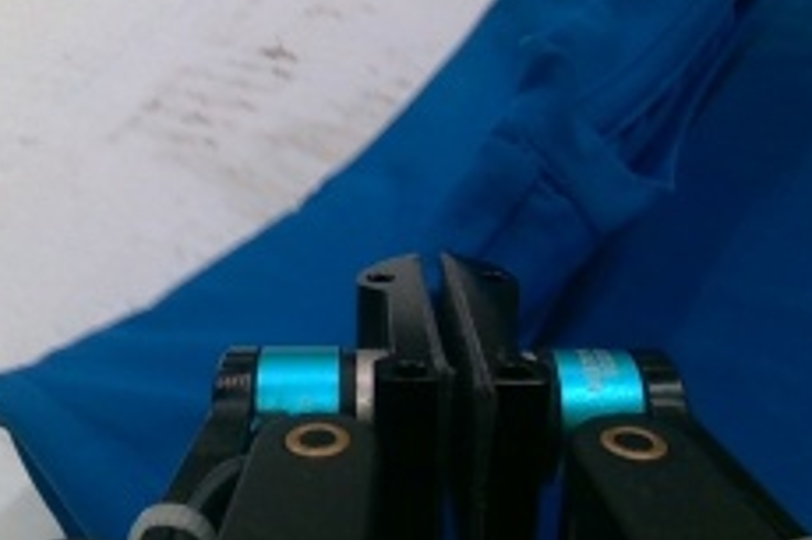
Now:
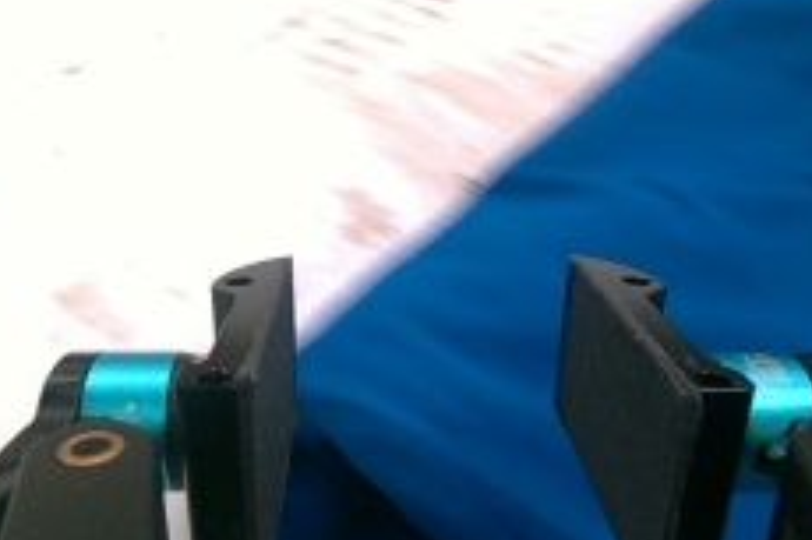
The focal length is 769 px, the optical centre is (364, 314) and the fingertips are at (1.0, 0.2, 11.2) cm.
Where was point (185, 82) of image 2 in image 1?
[56, 182]
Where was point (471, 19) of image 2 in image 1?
[319, 72]
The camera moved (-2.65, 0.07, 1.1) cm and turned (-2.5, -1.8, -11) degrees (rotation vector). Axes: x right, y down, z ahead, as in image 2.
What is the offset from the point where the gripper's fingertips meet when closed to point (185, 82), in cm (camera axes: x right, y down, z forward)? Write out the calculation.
Match in image 1: (56, 182)
Lens distortion: small
Corrected for the turn = (56, 182) rotated by (2.5, 1.8, 11) degrees = (114, 95)
Shift in x = 114 − 185 = -71 px
Pixels from centre = 114 − 364 = -250 px
Depth = (focal length × move right − pixels from centre × move ahead) ÷ shift = (769 × (-2.65) − (-250) × 1.1) ÷ (-71) = (-2037.85 − (-275)) ÷ (-71) = -1762.85 ÷ (-71) = 24.8 cm
Right of the camera = (x − centre x) × depth ÷ focal length = (185 − 364) × 24.8 ÷ 769 = -5.8 cm
Down from the camera = (y − centre y) × depth ÷ focal length = (82 − 314) × 24.8 ÷ 769 = -7.5 cm
Offset = (right, down, depth) − fingertips = (-5.8, -7.5, 24.8) − (1.0, 0.2, 11.2) = (-6.8, -7.7, 13.6) cm
Would closing now pinch that exact spot? no
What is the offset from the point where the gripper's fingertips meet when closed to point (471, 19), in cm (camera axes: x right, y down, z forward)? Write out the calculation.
Match in image 1: (319, 72)
Lens distortion: small
Corrected for the turn = (319, 72) rotated by (2.5, 1.8, 11) degrees = (393, 33)
Shift in x = 393 − 471 = -78 px
Pixels from centre = 393 − 364 = 29 px
Depth = (focal length × move right − pixels from centre × move ahead) ÷ shift = (769 × (-2.65) − 29 × 1.1) ÷ (-78) = (-2037.85 − 31.9) ÷ (-78) = -2069.75 ÷ (-78) = 26.5 cm
Right of the camera = (x − centre x) × depth ÷ focal length = (471 − 364) × 26.5 ÷ 769 = 3.7 cm
Down from the camera = (y − centre y) × depth ÷ focal length = (19 − 314) × 26.5 ÷ 769 = -10.2 cm
Offset = (right, down, depth) − fingertips = (3.7, -10.2, 26.5) − (1.0, 0.2, 11.2) = (2.7, -10.4, 15.3) cm
Would closing now pinch that exact spot? no
